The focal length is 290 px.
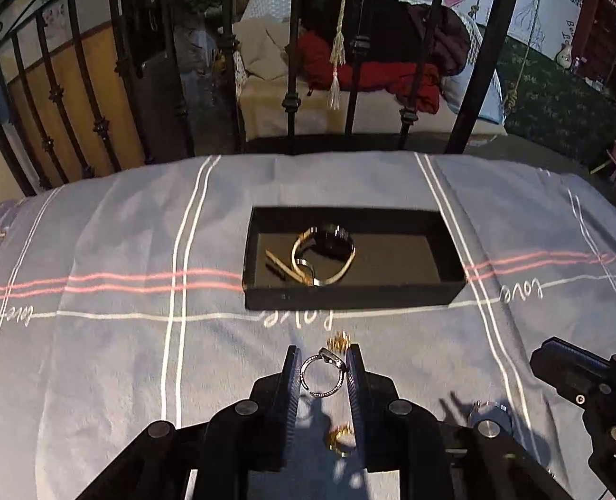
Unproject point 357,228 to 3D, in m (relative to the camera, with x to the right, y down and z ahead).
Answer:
(0.052, -0.023, 0.311)

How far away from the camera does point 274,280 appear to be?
10.91 inches

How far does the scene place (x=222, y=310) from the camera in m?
0.252

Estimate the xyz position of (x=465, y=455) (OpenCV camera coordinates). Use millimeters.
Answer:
(42, 55, 56)

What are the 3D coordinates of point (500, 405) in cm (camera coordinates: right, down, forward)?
(17.4, 13.8, 19.4)

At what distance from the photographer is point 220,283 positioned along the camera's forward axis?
26.7 cm

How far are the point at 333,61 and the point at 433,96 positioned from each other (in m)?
0.655

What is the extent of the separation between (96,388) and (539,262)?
0.508 meters

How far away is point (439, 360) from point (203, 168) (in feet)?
1.208

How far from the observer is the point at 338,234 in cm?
27.0

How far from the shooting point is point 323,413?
7.87 inches

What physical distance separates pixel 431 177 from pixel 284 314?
0.280 metres

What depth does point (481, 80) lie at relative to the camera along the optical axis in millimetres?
407

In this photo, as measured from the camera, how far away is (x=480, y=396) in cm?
20.2

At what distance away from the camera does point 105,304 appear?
0.795 ft

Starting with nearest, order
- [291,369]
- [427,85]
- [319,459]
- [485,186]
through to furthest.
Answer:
[291,369], [319,459], [485,186], [427,85]

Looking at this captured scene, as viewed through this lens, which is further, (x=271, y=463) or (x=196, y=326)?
(x=196, y=326)

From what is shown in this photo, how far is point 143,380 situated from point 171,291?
3.55 inches

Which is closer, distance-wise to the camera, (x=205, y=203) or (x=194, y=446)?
(x=194, y=446)

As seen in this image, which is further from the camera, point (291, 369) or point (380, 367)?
point (380, 367)

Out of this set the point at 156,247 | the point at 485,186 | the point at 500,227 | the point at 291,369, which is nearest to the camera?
the point at 291,369

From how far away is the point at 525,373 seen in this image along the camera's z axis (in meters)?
0.211
